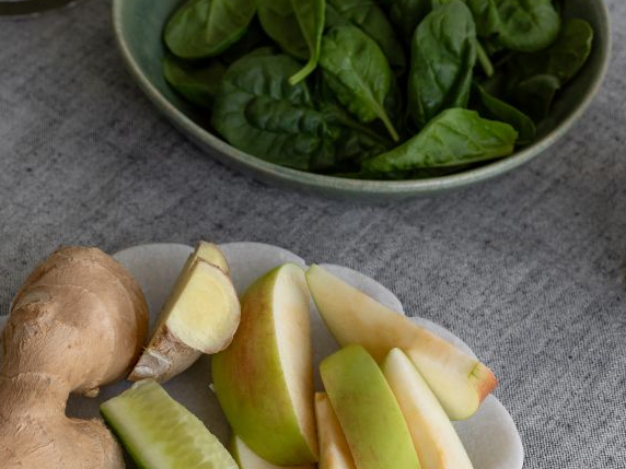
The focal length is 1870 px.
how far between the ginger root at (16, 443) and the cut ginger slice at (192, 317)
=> About 3 in apart.
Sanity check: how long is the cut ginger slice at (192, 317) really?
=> Roughly 2 in at its longest.
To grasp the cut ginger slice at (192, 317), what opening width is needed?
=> Approximately 1 in.
